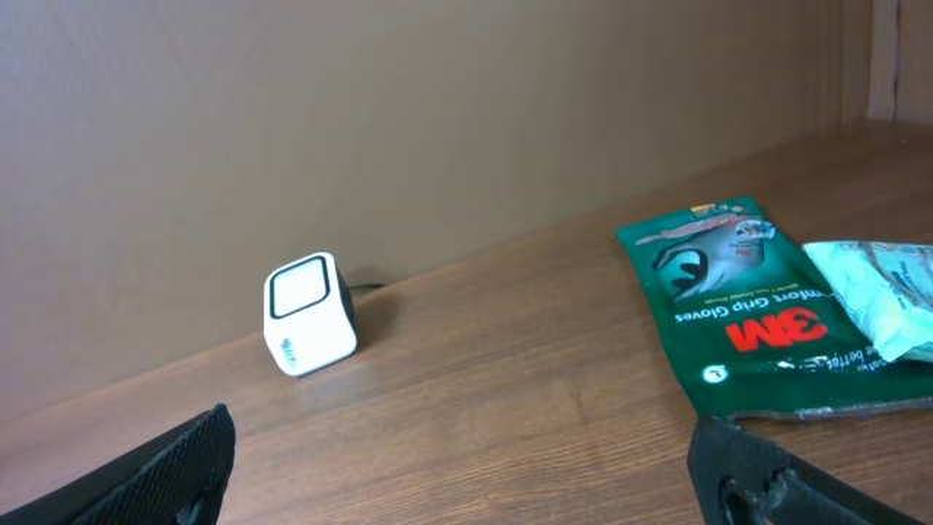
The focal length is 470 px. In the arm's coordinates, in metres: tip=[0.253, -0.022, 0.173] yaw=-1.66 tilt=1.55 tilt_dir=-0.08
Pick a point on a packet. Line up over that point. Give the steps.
Packet: at (773, 356)
Where the gripper would land: below the picture
Gap right in the picture ≈ 0.154 m
Gap up in the picture ≈ 0.181 m
Picture right, in the arm's axes = (cos(yaw), sin(yaw)) = (cos(-1.66), sin(-1.66)) = (-0.089, -0.996)
Picture up, in the arm's axes = (-sin(yaw), cos(yaw)) = (0.996, -0.089)
Move = gap right × picture right + gap up × picture up = 0.154 × (-0.089, -0.996) + 0.181 × (0.996, -0.089) = (0.167, -0.169) m
Goal = tip + move = (0.253, -0.022) + (0.167, -0.169) = (0.420, -0.191) m
Length of the move = √(0.167² + (-0.169)²) = 0.238 m
Lined up before the move (within 0.02 m)? 0.238 ≥ 0.02, so no
